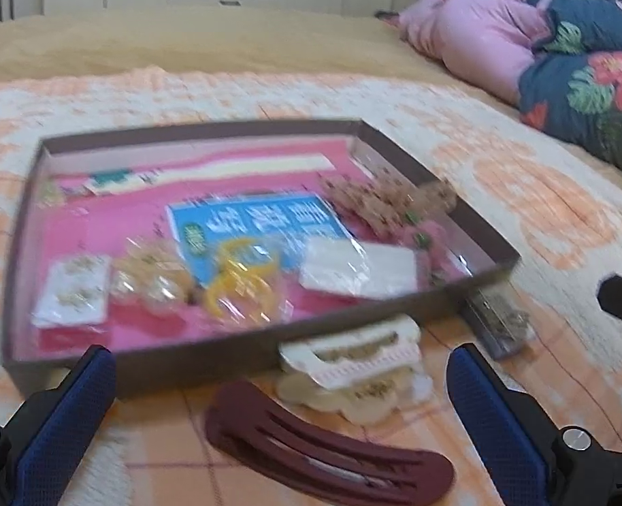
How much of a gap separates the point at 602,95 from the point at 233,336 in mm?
743

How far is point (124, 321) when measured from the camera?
0.672 ft

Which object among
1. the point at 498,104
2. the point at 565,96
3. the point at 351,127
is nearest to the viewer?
the point at 351,127

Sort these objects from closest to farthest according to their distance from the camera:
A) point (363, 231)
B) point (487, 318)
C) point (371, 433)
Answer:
1. point (371, 433)
2. point (487, 318)
3. point (363, 231)

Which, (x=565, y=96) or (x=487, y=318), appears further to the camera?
(x=565, y=96)

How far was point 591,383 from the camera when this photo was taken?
21.7 cm

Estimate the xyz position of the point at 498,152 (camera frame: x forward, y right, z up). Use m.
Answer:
(0.500, 0.247, 0.128)

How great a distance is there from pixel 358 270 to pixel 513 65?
75.7cm

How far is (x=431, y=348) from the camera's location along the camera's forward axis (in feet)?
0.77

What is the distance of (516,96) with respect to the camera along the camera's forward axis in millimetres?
745

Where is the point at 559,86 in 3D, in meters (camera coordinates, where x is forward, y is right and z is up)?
(0.638, 0.468, 0.300)

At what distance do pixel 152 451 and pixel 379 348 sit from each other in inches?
4.50

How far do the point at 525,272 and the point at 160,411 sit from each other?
27.8 cm

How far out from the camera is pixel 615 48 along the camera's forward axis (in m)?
0.59

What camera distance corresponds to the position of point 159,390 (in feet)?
0.58

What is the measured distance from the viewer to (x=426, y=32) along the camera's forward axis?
39.52 inches

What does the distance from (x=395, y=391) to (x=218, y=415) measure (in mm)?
84

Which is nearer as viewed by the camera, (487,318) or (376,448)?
(376,448)

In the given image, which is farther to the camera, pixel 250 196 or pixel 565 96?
pixel 565 96

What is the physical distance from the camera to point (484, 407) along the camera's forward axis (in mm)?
90

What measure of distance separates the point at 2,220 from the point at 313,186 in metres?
0.25

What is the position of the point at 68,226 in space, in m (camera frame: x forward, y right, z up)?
(0.257, -0.168, 0.017)

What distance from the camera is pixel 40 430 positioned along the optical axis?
0.217ft
